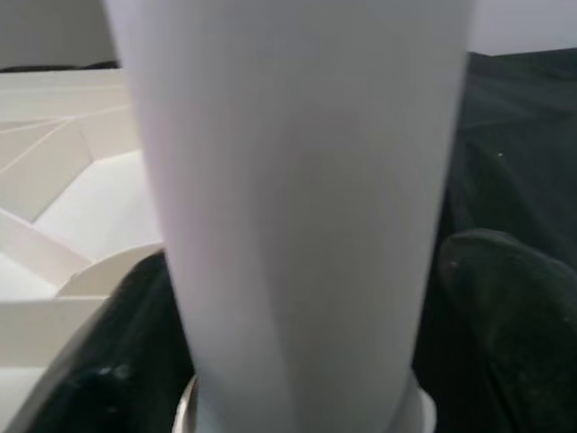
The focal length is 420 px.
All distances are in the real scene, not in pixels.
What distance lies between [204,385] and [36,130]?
0.959 feet

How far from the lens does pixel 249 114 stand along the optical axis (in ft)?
0.16

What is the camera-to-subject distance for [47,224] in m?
0.23

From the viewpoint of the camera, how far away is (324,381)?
0.06m

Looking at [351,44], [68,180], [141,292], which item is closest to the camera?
[351,44]

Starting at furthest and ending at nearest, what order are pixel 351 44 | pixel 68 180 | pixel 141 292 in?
pixel 68 180, pixel 141 292, pixel 351 44

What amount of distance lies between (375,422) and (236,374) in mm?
23

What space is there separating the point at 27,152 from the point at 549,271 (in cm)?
28.1

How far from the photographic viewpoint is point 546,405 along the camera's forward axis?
0.204ft

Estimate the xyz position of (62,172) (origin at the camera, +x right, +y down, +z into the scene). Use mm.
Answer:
(-142, -27, 263)

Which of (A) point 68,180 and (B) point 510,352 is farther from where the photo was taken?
(A) point 68,180

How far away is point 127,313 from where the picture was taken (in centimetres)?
6.2

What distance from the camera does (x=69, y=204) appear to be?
0.24m

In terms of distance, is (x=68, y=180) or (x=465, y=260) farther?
(x=68, y=180)

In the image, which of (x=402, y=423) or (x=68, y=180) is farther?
(x=68, y=180)

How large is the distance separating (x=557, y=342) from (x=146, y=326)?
0.199ft

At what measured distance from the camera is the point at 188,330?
0.07m

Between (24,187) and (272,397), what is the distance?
239mm

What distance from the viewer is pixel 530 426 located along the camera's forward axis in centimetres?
6.4

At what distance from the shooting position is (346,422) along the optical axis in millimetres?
62

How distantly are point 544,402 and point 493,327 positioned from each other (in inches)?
0.50

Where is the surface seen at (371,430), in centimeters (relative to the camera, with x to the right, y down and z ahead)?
(1.3, 3.4, 6.5)

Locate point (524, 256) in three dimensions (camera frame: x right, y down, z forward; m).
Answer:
(0.041, 0.007, 0.072)
